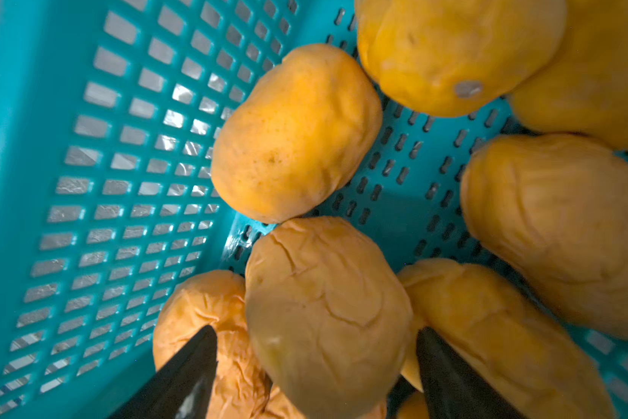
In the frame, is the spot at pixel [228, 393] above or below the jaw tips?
In the frame, the spot at pixel [228, 393] is below the jaw tips.
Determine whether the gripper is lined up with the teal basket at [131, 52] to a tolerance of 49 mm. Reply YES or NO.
NO
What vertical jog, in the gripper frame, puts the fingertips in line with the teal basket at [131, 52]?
It's 8.9 cm up in the gripper's frame.
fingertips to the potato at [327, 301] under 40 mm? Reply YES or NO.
YES
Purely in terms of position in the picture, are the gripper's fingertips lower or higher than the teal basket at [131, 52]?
In the picture, the gripper's fingertips appear lower than the teal basket at [131, 52].
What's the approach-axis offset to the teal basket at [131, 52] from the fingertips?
Around 3.0 cm forward.
